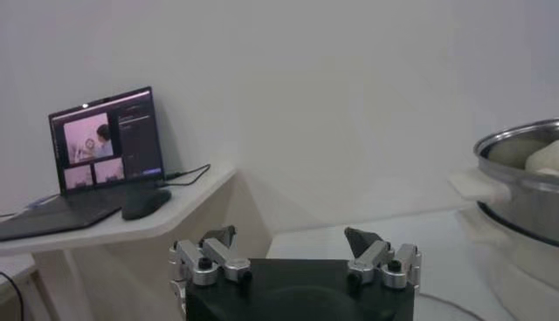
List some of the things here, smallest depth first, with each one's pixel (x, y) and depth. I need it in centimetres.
silver metal steamer pot: [531, 208], 29.9 cm
black computer mouse: [140, 203], 51.5 cm
black laptop: [105, 148], 79.0 cm

